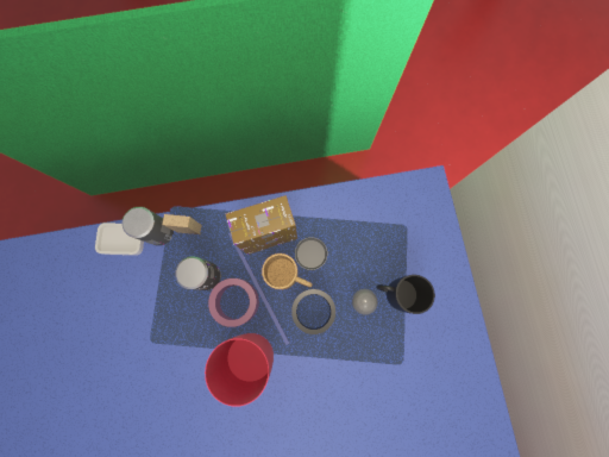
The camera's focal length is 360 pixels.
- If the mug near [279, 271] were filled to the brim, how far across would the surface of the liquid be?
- 7 centimeters
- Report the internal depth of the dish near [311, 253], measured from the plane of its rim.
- 1 centimeter
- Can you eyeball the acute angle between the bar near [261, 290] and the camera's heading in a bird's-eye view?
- 28°
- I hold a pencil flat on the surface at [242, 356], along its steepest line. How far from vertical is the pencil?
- 90°
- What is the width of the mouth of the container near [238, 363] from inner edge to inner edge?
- 11 centimeters
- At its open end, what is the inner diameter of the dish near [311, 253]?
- 7 centimeters
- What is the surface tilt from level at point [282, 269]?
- 0°
